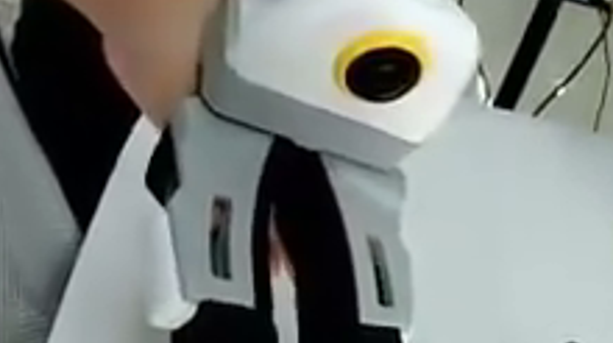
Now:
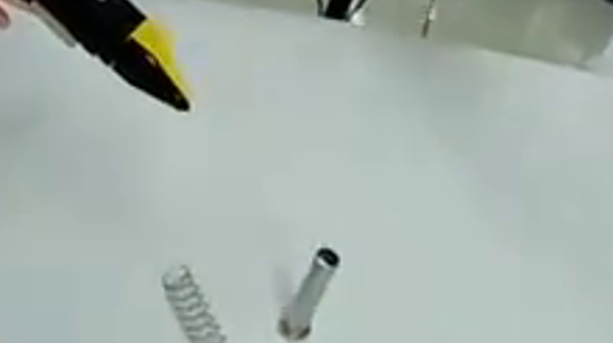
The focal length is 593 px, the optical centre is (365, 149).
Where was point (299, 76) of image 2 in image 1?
[499, 171]
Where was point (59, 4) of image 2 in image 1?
moved
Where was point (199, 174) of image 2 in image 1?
[426, 264]
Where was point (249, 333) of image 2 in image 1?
out of view
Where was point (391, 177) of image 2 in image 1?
[588, 272]
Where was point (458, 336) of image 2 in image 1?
out of view
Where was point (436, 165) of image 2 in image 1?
out of view
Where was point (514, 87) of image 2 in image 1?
out of view
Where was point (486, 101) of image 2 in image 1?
out of view
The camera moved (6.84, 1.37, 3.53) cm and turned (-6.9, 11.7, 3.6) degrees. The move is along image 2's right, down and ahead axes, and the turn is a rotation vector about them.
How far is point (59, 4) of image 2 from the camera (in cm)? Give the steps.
Same point in image 1: it moved, so can't triangulate
Depth: about 25.5 cm
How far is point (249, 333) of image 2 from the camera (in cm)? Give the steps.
Same point in image 1: out of view, so can't triangulate
Depth: about 28.4 cm
